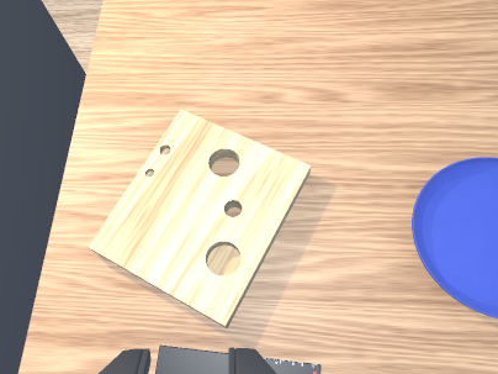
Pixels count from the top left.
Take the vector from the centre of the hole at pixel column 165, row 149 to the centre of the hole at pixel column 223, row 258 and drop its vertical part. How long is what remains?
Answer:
~13.2 centimeters
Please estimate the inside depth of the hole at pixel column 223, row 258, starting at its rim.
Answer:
~1.3 centimeters
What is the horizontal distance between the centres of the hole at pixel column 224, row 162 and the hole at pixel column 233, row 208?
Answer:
~5.1 centimeters
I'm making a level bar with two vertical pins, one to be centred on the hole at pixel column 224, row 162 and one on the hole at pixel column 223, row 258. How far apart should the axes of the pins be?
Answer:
~9.9 centimeters
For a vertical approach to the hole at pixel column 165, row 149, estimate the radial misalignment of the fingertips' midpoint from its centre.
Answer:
~22.3 centimeters
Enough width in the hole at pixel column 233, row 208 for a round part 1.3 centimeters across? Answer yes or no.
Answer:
yes
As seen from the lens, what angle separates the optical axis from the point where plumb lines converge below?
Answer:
~24°
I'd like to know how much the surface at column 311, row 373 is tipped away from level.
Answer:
~0°
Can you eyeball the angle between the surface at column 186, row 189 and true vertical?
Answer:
~90°
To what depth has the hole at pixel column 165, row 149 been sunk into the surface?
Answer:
~0.8 centimeters
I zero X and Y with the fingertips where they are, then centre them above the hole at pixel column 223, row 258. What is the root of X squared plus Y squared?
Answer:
~9.4 centimeters
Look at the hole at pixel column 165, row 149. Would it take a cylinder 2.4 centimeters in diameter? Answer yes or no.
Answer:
no
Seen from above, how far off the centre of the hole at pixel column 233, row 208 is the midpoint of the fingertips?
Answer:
~14.3 centimeters
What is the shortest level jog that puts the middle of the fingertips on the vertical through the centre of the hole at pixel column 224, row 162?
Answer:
~19.3 centimeters
